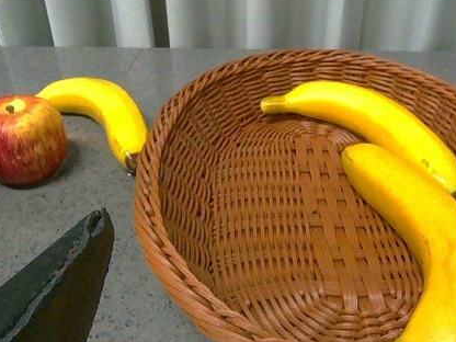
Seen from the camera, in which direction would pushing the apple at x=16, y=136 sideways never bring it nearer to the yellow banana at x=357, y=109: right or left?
Left.

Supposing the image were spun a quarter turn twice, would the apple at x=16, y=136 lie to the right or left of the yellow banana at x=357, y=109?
Right.

